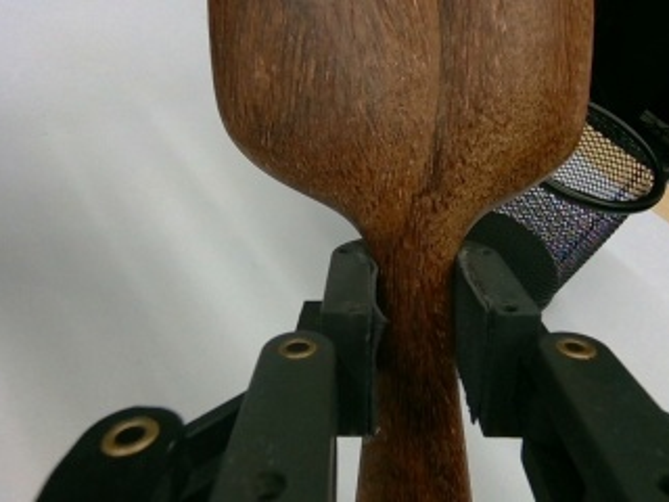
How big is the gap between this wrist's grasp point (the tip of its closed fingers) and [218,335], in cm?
13.9

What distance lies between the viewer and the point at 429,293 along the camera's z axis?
0.090 meters

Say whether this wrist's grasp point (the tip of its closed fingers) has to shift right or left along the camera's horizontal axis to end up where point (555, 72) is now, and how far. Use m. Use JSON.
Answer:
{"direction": "right", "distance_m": 0.026}

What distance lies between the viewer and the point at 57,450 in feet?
0.605

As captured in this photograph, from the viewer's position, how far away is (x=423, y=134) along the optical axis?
0.285 ft

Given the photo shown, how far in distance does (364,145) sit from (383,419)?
0.054 m

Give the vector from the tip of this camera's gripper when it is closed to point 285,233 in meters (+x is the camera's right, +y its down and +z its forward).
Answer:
(-0.047, -0.017, 0.158)

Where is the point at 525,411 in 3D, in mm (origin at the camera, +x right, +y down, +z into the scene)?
(31, 26, 72)

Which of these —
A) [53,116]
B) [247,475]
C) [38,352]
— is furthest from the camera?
[53,116]

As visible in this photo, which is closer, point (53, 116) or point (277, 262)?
point (277, 262)

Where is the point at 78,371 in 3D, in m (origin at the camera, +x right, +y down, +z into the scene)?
(-0.109, 0.052, 0.204)

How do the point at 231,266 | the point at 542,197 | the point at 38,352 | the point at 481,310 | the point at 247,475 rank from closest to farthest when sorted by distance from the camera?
the point at 247,475, the point at 481,310, the point at 542,197, the point at 38,352, the point at 231,266

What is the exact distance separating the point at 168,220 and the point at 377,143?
0.661ft

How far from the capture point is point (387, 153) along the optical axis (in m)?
0.088

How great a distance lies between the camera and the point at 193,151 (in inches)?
11.81

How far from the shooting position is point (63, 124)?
11.62 inches

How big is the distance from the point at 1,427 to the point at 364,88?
0.195 m

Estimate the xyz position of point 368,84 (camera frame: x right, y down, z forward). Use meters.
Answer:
(0.007, -0.031, 0.085)

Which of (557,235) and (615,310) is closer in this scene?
(557,235)

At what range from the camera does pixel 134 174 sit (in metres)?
0.279

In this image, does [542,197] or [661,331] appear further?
[661,331]

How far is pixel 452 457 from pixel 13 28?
16.34 inches

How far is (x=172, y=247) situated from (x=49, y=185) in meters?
0.080

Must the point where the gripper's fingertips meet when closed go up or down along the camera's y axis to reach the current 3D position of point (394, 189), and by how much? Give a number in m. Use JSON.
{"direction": "up", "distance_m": 0.019}

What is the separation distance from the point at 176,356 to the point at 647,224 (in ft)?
1.125

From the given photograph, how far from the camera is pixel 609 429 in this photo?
51 mm

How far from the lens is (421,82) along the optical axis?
8.5 centimetres
